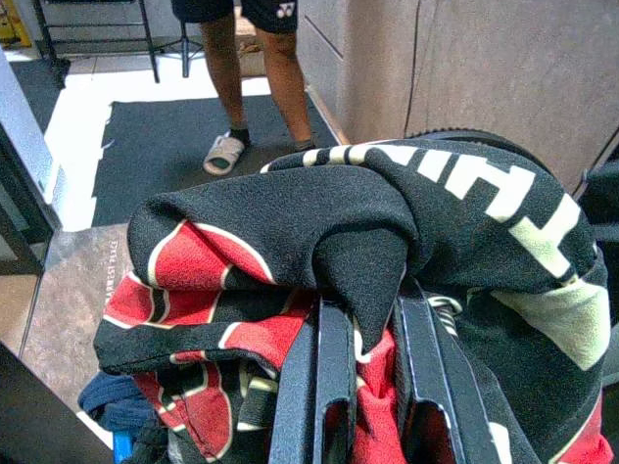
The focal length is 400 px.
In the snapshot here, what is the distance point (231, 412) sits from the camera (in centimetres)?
10.1

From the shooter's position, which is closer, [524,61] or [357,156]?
[357,156]

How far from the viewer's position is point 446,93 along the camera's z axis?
0.850 meters

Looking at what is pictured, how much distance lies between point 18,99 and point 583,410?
123.7cm

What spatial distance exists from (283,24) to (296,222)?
114.2 cm

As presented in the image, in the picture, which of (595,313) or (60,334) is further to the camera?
(60,334)

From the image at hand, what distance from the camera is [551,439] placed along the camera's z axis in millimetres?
105

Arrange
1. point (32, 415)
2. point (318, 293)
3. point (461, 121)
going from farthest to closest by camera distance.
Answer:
point (461, 121), point (32, 415), point (318, 293)

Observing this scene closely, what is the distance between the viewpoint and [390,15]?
3.288 feet

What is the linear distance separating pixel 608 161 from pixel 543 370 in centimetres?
55.8

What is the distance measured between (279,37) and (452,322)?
3.812 ft

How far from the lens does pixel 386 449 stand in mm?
69

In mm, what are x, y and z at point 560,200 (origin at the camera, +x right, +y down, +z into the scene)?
(55, -7, 88)

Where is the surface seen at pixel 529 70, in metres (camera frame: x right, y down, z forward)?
(0.345, -0.252, 0.626)

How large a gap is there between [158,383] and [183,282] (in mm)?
32

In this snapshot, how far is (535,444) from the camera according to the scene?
0.344 feet

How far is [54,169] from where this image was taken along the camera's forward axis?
1122 mm

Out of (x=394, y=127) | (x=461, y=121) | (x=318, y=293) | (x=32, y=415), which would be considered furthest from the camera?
(x=394, y=127)

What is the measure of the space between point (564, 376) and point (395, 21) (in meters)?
1.057

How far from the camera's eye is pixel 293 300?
0.098 m

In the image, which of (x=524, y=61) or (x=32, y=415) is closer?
(x=32, y=415)

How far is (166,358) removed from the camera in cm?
10.0

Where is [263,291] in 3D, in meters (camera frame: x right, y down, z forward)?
(-0.011, 0.015, 0.100)
